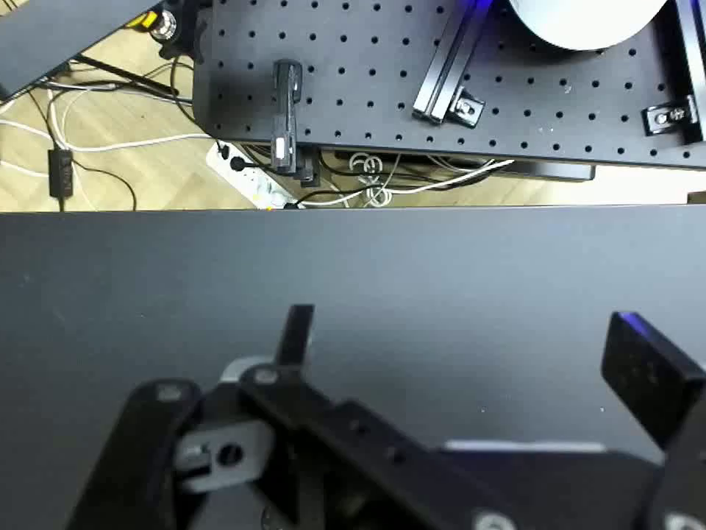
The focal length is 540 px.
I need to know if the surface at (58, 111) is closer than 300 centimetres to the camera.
yes

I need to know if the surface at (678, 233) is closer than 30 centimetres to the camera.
no

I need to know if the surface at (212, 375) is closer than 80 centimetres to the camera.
yes

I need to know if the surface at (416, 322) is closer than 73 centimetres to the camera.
yes

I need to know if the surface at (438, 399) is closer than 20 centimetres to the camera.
no

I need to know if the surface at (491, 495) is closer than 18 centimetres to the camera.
yes

